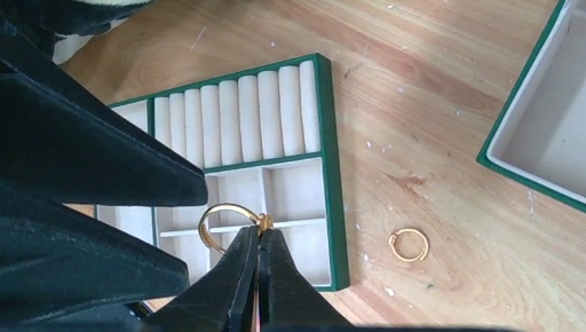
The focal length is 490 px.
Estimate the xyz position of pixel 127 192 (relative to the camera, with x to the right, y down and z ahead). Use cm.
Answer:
(-5.5, 0.9, 16.4)

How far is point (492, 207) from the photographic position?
0.960ft

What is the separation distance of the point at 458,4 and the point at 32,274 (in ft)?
0.92

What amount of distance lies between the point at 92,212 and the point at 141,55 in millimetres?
142

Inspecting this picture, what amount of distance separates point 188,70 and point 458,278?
259 mm

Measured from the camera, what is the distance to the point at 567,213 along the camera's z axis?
0.28 m

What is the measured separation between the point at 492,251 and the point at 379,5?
17.4 cm

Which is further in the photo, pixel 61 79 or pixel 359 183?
pixel 359 183

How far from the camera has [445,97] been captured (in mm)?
309

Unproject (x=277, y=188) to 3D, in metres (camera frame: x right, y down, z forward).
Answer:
(-0.011, 0.016, 0.349)

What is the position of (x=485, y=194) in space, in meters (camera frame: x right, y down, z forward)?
(0.115, 0.017, 0.295)

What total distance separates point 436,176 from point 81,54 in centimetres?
34.6

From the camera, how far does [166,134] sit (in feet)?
1.26

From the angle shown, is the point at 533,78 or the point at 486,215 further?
the point at 486,215

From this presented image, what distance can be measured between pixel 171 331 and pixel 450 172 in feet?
0.86

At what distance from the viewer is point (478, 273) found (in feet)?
0.96

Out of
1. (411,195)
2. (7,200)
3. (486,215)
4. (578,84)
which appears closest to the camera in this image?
(7,200)

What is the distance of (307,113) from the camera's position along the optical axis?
330 millimetres

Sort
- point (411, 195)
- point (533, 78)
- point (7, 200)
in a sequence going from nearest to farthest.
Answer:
point (7, 200) < point (533, 78) < point (411, 195)

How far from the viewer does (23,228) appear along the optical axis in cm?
11.9

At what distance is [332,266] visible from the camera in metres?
0.31

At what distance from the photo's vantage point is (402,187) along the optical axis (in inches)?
12.51

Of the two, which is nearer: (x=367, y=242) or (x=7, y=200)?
(x=7, y=200)
